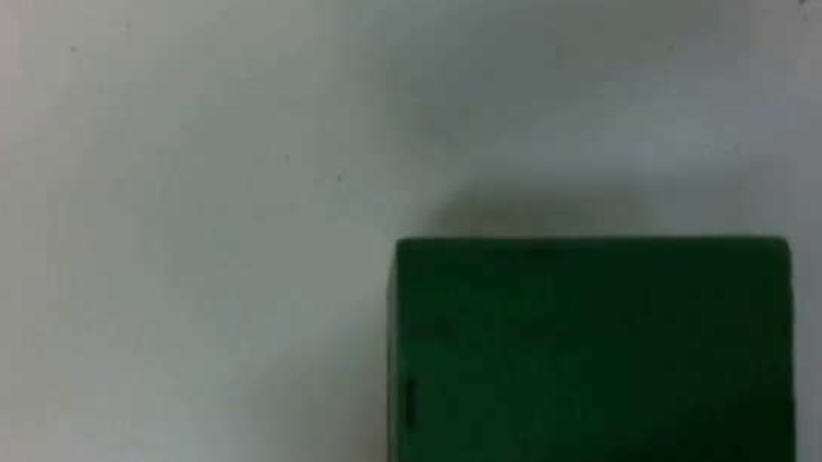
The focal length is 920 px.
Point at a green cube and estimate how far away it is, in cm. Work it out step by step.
Location: (591, 400)
Endpoints: (389, 433), (793, 430)
Apparent span = sqrt((793 - 389)^2 + (433 - 430)^2) = 404 px
True span: about 5.0 cm
Distance from the camera = focal length * true span / apparent span = 920 * 5.0 / 404 = 11.4 cm
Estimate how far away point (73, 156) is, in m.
0.166
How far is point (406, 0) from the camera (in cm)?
16.6
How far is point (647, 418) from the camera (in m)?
0.116
